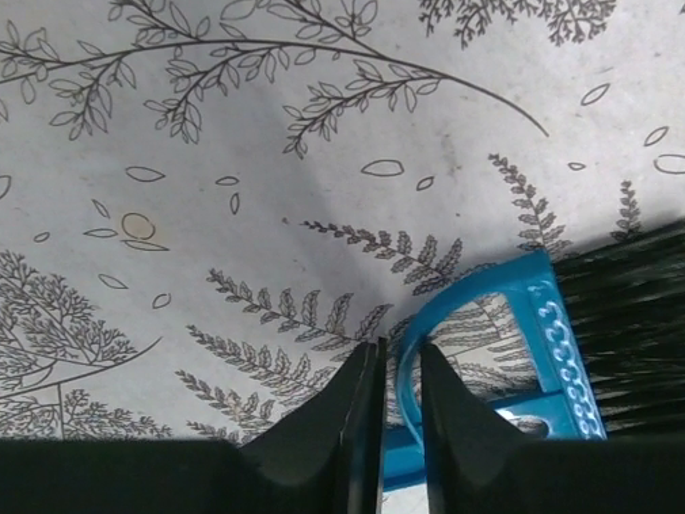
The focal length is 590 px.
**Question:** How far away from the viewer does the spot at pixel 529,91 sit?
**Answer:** Approximately 4.3 inches.

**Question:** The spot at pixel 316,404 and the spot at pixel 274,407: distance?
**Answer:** Approximately 2.9 inches.

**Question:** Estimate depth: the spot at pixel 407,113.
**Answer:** Approximately 4.5 inches.

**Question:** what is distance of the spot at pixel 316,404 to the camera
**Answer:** Approximately 3.9 inches.

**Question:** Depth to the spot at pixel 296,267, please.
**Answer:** Approximately 5.5 inches.

